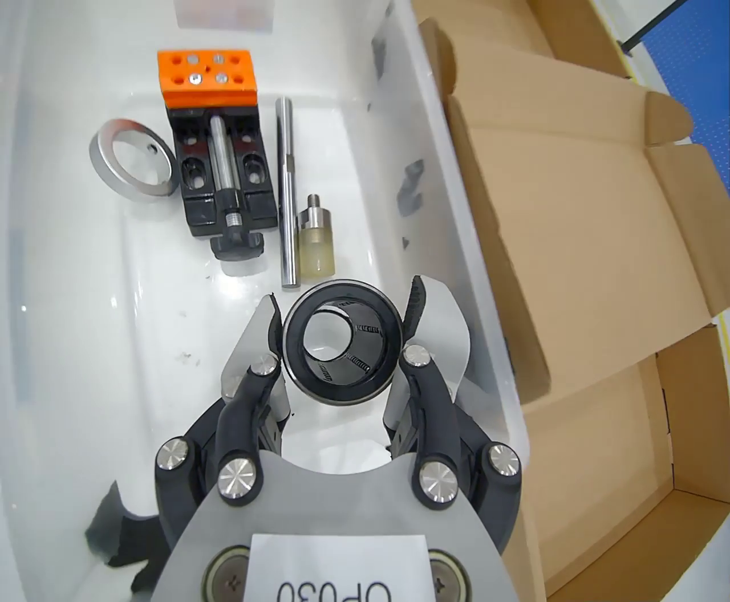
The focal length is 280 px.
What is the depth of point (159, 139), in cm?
18.9
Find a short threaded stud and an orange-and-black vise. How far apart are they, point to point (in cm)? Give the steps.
Short threaded stud: pixel (316, 240), depth ≈ 19.6 cm
Orange-and-black vise: pixel (214, 153), depth ≈ 18.0 cm
Offset in the image plane ≈ 8.5 cm
Depth offset = 19.6 - 18.0 = 1.6 cm
Distance = √(offset in the image plane² + depth offset²) = √(8.5² + 1.6²) = 8.6 cm
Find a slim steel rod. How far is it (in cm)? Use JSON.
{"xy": [287, 188], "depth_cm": 21.1}
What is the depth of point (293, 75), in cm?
22.5
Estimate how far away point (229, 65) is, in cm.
17.4
